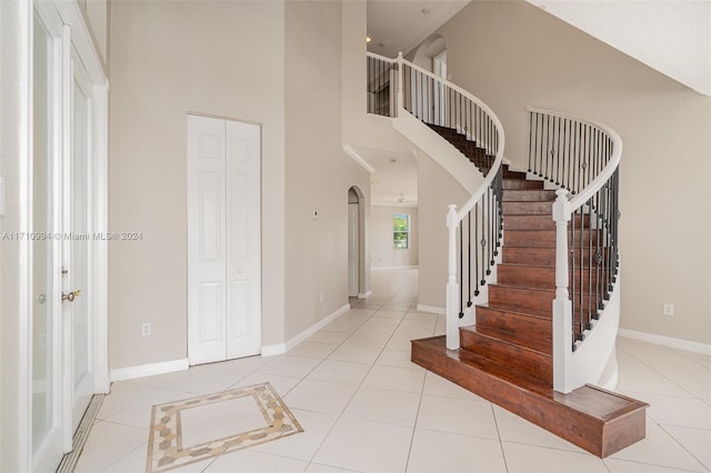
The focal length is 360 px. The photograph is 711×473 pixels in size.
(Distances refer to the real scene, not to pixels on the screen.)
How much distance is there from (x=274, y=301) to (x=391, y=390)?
156cm

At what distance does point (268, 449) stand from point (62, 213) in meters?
1.83

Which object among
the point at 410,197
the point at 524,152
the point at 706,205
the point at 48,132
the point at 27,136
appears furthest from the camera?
the point at 410,197

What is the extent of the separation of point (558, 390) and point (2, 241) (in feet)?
9.78

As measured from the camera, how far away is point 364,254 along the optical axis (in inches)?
291

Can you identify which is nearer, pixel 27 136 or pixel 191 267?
pixel 27 136

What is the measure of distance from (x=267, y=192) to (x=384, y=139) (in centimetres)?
247

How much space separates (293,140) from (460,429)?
323 centimetres

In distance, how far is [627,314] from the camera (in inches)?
174

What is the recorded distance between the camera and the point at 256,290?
3754 millimetres

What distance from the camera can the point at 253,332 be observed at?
3.75 meters

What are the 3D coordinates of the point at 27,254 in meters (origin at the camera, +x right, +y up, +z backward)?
(-1.30, -0.07, -1.43)

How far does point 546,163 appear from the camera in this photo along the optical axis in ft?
17.1

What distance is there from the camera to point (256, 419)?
8.14ft

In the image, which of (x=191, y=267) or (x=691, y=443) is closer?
(x=691, y=443)

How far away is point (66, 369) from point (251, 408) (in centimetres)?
118

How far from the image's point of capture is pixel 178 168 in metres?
3.36

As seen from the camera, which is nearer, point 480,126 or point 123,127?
point 123,127

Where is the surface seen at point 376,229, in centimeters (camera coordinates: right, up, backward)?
(76, 27, -1336)

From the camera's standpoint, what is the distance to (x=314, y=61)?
4555 mm

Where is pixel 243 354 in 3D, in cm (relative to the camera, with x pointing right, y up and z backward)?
(-115, -121, -370)

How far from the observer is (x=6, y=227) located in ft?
4.19

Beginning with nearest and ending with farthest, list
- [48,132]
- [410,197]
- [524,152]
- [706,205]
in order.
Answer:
[48,132] < [706,205] < [524,152] < [410,197]
